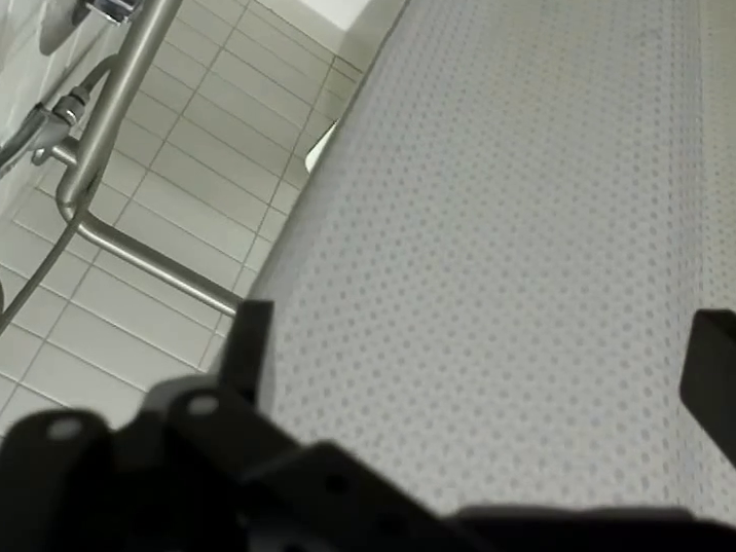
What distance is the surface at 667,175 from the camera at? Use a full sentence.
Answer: The depth of the surface at 667,175 is 38.6 cm.
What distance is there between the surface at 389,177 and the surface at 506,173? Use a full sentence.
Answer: As the crow flies, the surface at 389,177 to the surface at 506,173 is 6.2 cm.
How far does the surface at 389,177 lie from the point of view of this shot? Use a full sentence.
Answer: Seen from the camera, the surface at 389,177 lies at a depth of 34.8 cm.
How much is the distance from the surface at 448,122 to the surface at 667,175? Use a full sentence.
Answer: A string stretched from the surface at 448,122 to the surface at 667,175 would measure 11.4 cm.
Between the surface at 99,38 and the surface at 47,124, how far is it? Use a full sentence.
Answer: The estimated distance from the surface at 99,38 to the surface at 47,124 is 12.4 cm.
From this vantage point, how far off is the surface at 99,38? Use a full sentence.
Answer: Along the camera's viewing axis, the surface at 99,38 is 86.6 cm out.
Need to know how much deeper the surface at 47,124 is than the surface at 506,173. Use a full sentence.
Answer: The camera's distance to the surface at 47,124 is greater than its distance to the surface at 506,173 by 45.7 cm.
